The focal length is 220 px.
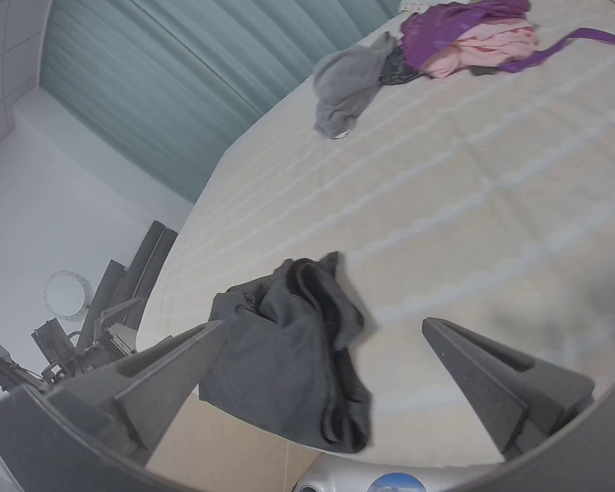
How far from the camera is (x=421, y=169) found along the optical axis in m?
0.235

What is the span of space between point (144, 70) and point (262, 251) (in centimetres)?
206.0

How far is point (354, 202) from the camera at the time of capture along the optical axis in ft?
0.960

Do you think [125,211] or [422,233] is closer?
[422,233]

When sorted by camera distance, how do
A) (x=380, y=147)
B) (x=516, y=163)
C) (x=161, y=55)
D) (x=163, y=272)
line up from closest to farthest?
(x=516, y=163), (x=380, y=147), (x=163, y=272), (x=161, y=55)

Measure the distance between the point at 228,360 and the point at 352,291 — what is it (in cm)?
22.1

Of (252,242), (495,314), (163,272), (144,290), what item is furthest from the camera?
(144,290)

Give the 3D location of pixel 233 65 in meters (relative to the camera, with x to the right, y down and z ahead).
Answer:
(-0.565, -1.296, 1.209)

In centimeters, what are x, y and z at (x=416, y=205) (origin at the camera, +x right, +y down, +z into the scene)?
(12.2, -4.3, 22.0)

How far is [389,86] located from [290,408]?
583 millimetres

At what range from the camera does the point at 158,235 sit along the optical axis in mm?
2198

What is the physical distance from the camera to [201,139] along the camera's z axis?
1.776 metres

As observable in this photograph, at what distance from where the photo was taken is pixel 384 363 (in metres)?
0.174

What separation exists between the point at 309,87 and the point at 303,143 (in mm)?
594

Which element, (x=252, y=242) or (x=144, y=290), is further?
(x=144, y=290)

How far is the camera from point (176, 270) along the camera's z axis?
0.791m

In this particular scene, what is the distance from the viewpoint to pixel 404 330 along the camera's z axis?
17.6 cm

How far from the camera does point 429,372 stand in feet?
0.474

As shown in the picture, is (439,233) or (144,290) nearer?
(439,233)

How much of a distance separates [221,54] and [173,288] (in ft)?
5.189

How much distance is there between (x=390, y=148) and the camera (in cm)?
29.0

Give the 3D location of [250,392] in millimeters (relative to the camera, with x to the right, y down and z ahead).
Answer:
(-73, 188, 247)

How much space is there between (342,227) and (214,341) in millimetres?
231
